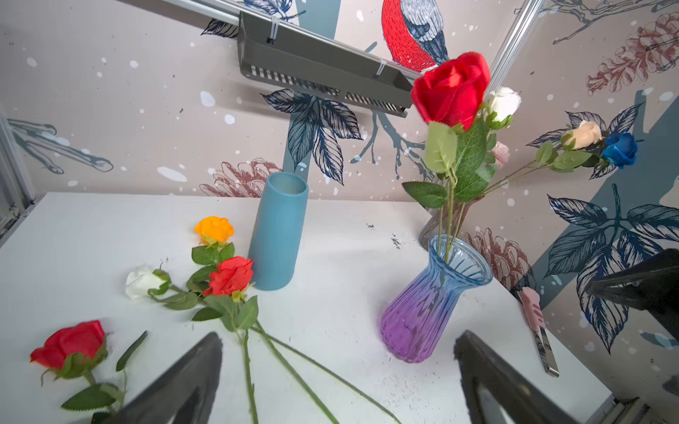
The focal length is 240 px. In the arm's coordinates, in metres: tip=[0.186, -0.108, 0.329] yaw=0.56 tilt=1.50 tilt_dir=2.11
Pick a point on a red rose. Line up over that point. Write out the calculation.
Red rose: at (232, 277)
Going straight down, the gripper lands: below the image
Gap right in the image ~ -0.105 m
Gap up in the image ~ 0.232 m
Image right, in the arm's axes = (cos(yaw), sin(yaw)) = (cos(0.56), sin(0.56)) = (0.847, 0.531)
Image up, in the arm's axes = (-sin(yaw), cos(yaw)) = (-0.531, 0.847)
Move = gap right * image right + gap up * image up = -0.105 * (0.847, 0.531) + 0.232 * (-0.531, 0.847) = (-0.212, 0.141) m
New position = tip + move = (0.186, -0.108) + (-0.212, 0.141) = (-0.026, 0.033) m
Distance to move = sqrt((-0.212)**2 + 0.141**2) = 0.255 m
Already lined up (within 0.02 m)? 0.255 >= 0.02, so no
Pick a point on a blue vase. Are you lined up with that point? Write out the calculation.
Blue vase: at (279, 223)
Going straight down, the gripper lands: below the image
Gap right in the image ~ -0.050 m
Gap up in the image ~ 0.276 m
Image right, in the arm's axes = (cos(yaw), sin(yaw)) = (cos(0.56), sin(0.56)) = (0.847, 0.531)
Image up, in the arm's axes = (-sin(yaw), cos(yaw)) = (-0.531, 0.847)
Move = gap right * image right + gap up * image up = -0.050 * (0.847, 0.531) + 0.276 * (-0.531, 0.847) = (-0.189, 0.207) m
New position = tip + move = (0.186, -0.108) + (-0.189, 0.207) = (-0.003, 0.099) m
Distance to move = sqrt((-0.189)**2 + 0.207**2) = 0.280 m
Lined up (within 0.02 m)? 0.280 >= 0.02, so no
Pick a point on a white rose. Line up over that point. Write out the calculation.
White rose: at (505, 102)
Going straight down, the gripper lands: below the image
Gap right in the image ~ 0.253 m
Gap up in the image ~ 0.347 m
Image right, in the arm's axes = (cos(yaw), sin(yaw)) = (cos(0.56), sin(0.56)) = (0.847, 0.531)
Image up, in the arm's axes = (-sin(yaw), cos(yaw)) = (-0.531, 0.847)
Move = gap right * image right + gap up * image up = 0.253 * (0.847, 0.531) + 0.347 * (-0.531, 0.847) = (0.030, 0.428) m
New position = tip + move = (0.186, -0.108) + (0.030, 0.428) = (0.216, 0.320) m
Distance to move = sqrt(0.030**2 + 0.428**2) = 0.429 m
Already lined up (within 0.02 m)? 0.429 >= 0.02, so no
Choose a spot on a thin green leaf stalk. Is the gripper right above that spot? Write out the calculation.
Thin green leaf stalk: at (281, 358)
Going straight down, the gripper lands: below the image
Gap right in the image ~ 0.004 m
Gap up in the image ~ 0.160 m
Image right, in the arm's axes = (cos(yaw), sin(yaw)) = (cos(0.56), sin(0.56)) = (0.847, 0.531)
Image up, in the arm's axes = (-sin(yaw), cos(yaw)) = (-0.531, 0.847)
Move = gap right * image right + gap up * image up = 0.004 * (0.847, 0.531) + 0.160 * (-0.531, 0.847) = (-0.082, 0.138) m
New position = tip + move = (0.186, -0.108) + (-0.082, 0.138) = (0.104, 0.030) m
Distance to move = sqrt((-0.082)**2 + 0.138**2) = 0.161 m
Lined up (within 0.02 m)? 0.161 >= 0.02, so no
